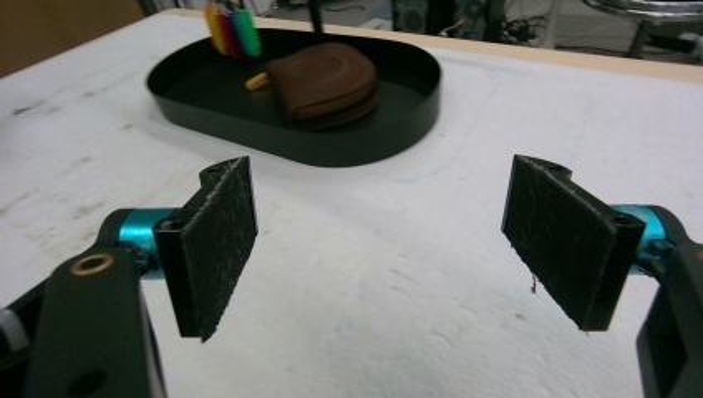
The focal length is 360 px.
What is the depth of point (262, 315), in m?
0.185
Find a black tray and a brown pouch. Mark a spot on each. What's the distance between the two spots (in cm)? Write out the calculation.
Black tray: pixel (203, 98), depth: about 36.7 cm
Brown pouch: pixel (324, 78), depth: about 29.9 cm
Offset across the image: about 12.9 cm
Depth offset = 36.7 - 29.9 = 6.8 cm
Straight-line distance = sqrt(offset across the image^2 + depth offset^2) = sqrt(12.9^2 + 6.8^2) = 14.6 cm
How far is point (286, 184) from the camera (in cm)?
25.5
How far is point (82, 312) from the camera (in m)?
0.055
